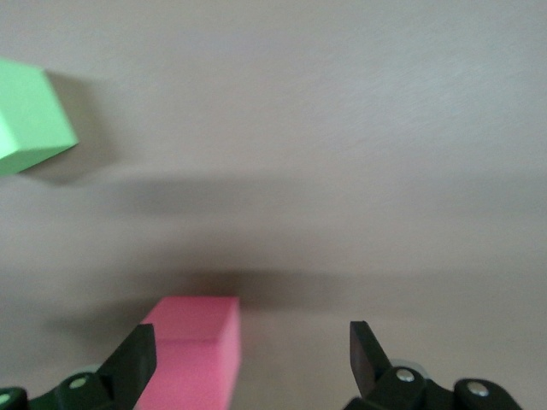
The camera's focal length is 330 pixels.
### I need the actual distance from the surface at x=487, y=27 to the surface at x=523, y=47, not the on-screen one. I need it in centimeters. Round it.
3 centimeters

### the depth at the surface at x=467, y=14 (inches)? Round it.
9 inches

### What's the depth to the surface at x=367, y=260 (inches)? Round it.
10 inches

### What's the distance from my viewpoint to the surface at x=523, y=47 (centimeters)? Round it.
22 centimeters

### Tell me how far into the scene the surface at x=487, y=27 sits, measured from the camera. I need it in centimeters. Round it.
22 centimeters

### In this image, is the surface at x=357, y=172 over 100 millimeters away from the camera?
yes

